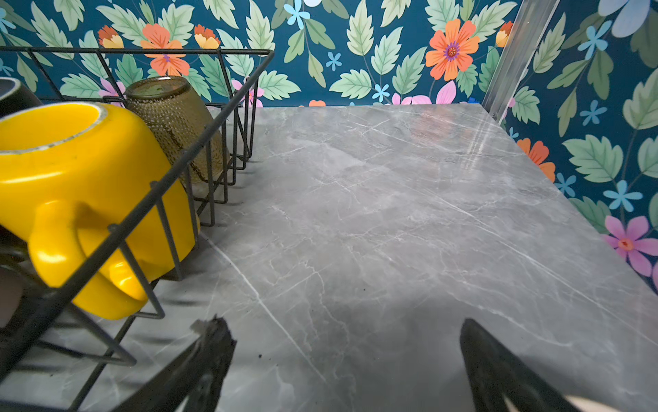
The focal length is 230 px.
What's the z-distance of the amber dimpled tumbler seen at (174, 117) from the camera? approx. 0.202 meters
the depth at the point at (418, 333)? approx. 0.168 meters
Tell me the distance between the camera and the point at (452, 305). approx. 0.182 meters
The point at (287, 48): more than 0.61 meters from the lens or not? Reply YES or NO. NO
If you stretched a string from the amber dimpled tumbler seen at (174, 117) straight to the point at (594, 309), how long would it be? approx. 0.375 meters
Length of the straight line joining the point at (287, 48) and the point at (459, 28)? approx. 0.288 meters
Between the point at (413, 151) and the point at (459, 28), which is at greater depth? the point at (459, 28)
